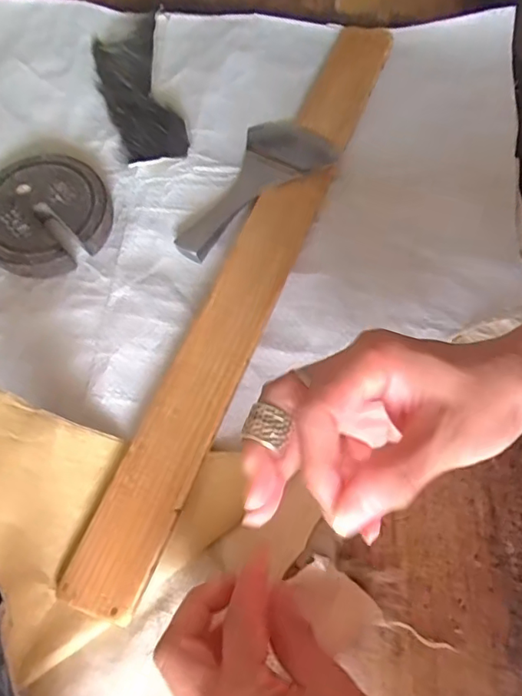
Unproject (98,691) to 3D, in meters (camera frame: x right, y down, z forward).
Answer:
(-0.089, 0.187, 0.297)

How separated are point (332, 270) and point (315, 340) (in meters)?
0.055

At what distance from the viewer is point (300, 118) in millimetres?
438

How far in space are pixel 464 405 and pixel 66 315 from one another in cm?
27.6

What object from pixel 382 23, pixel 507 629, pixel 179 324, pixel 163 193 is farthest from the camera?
pixel 382 23

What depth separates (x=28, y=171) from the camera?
1.363ft

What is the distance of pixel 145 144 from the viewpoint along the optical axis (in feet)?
1.398

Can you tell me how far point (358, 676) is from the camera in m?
0.308

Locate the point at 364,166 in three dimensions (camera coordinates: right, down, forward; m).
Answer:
(0.079, -0.139, 0.416)

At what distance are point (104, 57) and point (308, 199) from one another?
224 millimetres

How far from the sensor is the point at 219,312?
1.203 ft

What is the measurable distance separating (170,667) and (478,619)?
18.1 centimetres

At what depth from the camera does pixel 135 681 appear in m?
0.298

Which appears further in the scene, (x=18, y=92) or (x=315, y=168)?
(x=18, y=92)

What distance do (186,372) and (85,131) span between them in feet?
0.777

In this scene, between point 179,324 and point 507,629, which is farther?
point 179,324

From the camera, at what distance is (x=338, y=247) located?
0.395m

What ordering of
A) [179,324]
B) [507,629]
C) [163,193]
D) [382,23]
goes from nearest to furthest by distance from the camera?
[507,629] → [179,324] → [163,193] → [382,23]

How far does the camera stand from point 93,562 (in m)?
0.305

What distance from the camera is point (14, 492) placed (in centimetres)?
29.4

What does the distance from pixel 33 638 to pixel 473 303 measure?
0.338m

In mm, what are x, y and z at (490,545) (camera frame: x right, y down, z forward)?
(140, 120, 331)

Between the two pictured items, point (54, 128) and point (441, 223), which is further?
point (54, 128)
